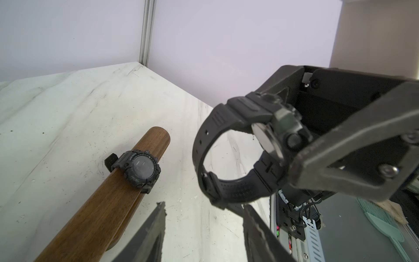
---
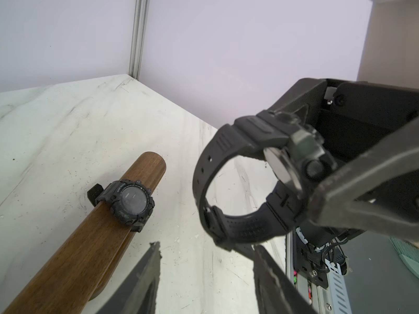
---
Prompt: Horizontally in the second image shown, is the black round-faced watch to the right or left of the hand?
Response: Left.

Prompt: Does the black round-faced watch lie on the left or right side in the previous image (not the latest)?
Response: Left.

